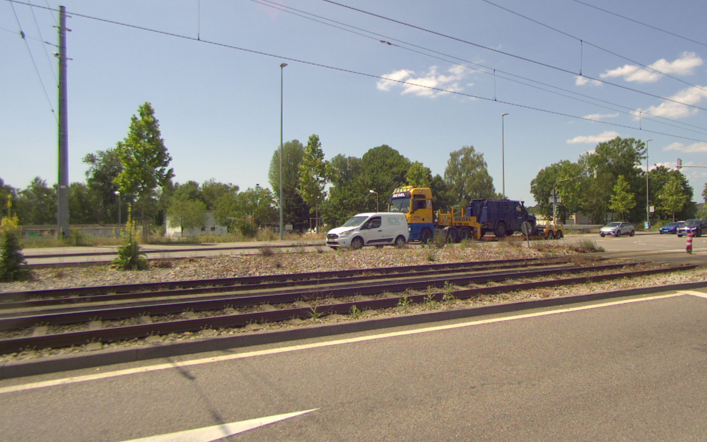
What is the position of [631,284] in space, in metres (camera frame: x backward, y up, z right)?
(-8.86, -1.25, 5.71)

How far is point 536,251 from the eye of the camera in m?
18.5

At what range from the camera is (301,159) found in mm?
36229

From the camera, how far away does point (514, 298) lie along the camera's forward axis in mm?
8341

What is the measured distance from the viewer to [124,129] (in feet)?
89.6

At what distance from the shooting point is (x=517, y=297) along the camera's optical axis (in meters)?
8.54

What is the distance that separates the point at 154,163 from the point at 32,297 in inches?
804

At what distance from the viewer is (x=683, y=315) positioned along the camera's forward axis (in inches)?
248

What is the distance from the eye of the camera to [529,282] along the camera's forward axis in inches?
396

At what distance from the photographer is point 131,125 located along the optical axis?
27224mm

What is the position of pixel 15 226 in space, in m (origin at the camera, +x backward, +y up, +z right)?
(-11.22, -0.12, -8.08)

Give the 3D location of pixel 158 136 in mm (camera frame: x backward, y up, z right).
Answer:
(-27897, 4975, -11820)

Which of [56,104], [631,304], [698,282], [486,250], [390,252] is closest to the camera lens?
[631,304]

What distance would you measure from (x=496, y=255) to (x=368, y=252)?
529 cm

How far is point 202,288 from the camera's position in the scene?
9524 mm

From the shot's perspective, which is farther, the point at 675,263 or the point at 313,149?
the point at 313,149

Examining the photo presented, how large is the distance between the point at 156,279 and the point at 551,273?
34.5ft

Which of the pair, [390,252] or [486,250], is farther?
[486,250]

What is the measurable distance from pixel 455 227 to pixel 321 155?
12.0m

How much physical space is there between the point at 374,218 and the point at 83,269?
12602mm

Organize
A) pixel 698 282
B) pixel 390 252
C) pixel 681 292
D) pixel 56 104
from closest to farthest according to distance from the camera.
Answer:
pixel 681 292 < pixel 698 282 < pixel 390 252 < pixel 56 104

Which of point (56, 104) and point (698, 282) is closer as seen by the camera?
point (698, 282)

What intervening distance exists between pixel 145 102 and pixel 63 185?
21.9ft
